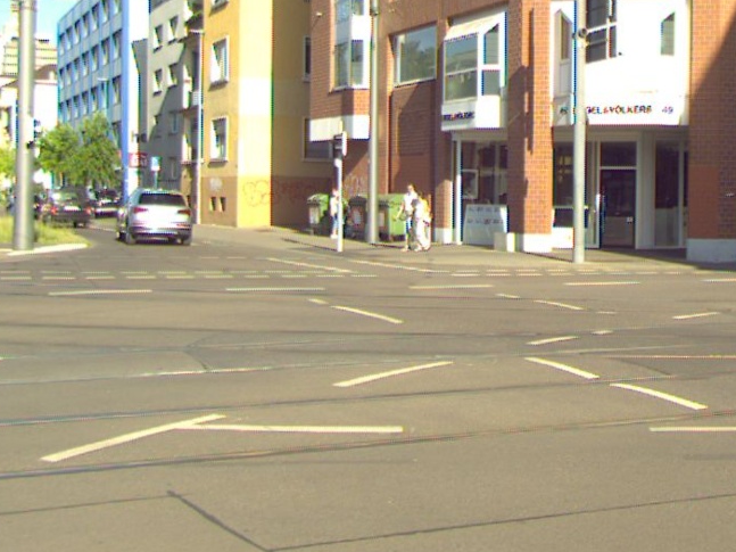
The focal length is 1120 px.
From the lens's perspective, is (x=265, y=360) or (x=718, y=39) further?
(x=718, y=39)

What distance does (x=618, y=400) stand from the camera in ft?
25.7

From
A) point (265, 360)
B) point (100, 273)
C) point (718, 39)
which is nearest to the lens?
point (265, 360)

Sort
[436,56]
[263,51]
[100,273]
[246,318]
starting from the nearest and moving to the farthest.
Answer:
[246,318], [100,273], [436,56], [263,51]

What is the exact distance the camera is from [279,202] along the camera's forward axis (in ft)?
160

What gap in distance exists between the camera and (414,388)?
333 inches

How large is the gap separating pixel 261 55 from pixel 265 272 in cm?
3048

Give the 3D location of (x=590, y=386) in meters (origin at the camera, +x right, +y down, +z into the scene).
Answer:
(1.68, 0.79, 8.37)

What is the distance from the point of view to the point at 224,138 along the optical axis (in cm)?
4915

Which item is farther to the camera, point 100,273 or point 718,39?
point 718,39

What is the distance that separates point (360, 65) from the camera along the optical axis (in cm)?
3770

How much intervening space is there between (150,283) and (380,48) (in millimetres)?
22382

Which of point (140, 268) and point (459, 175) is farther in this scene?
point (459, 175)

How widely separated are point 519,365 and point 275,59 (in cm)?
4041

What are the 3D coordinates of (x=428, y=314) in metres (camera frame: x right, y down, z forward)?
(0.70, 0.42, 12.72)

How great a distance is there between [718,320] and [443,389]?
208 inches

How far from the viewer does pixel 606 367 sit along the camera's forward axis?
9196 mm

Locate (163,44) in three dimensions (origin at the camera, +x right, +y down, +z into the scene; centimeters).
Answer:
(-1264, -1385, 7025)

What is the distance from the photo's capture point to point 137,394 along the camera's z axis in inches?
325

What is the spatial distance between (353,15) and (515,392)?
30981 mm

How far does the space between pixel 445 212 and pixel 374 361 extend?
79.6 feet

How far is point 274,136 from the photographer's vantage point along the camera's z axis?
48.4m

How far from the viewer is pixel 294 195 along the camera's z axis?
4893 cm
